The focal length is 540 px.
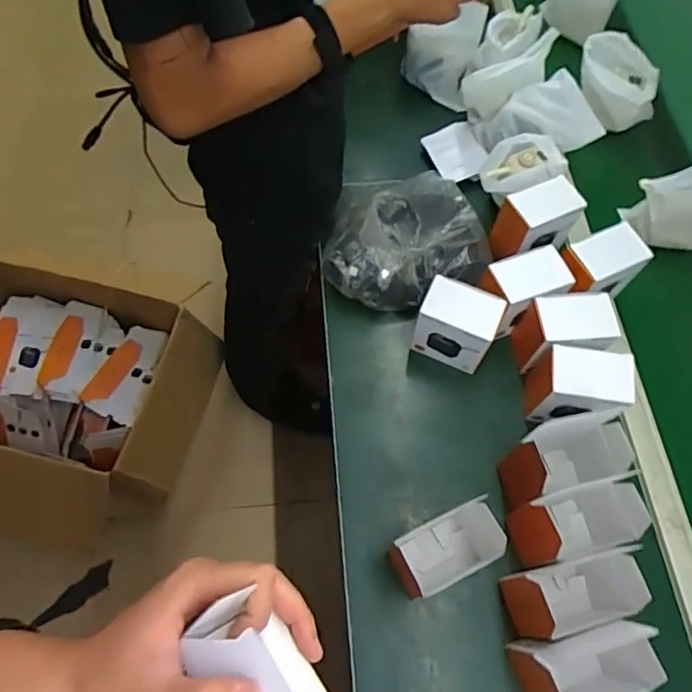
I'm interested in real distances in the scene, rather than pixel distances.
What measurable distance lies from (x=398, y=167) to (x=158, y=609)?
815 mm

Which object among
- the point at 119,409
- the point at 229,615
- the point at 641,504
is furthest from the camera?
the point at 119,409

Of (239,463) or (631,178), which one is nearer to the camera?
(631,178)

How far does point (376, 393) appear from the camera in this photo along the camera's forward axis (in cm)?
76.9

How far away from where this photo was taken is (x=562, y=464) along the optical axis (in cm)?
70.0

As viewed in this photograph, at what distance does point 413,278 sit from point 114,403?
0.854 meters

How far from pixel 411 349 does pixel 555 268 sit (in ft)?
0.719

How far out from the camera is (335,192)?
2.859 feet

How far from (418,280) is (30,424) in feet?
3.484

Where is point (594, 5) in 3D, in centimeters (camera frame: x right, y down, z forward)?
(44.8, -61.4, 97.8)

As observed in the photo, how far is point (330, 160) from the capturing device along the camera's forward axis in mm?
796

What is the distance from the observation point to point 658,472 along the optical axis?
2.315 ft

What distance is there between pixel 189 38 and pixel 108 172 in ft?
5.489

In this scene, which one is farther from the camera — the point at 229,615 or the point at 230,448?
the point at 230,448

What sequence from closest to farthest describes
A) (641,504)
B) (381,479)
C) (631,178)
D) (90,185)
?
(641,504)
(381,479)
(631,178)
(90,185)

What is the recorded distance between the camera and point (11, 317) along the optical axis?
1314mm

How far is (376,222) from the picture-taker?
0.793 metres

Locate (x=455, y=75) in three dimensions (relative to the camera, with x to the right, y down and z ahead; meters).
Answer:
(0.192, -0.476, 0.954)

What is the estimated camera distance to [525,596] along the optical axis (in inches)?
24.38

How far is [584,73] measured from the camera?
0.903 metres

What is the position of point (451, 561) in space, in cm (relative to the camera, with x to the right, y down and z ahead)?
(12.8, 26.2, 65.8)

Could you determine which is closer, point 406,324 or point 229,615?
point 229,615

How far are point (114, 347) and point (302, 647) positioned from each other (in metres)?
1.170
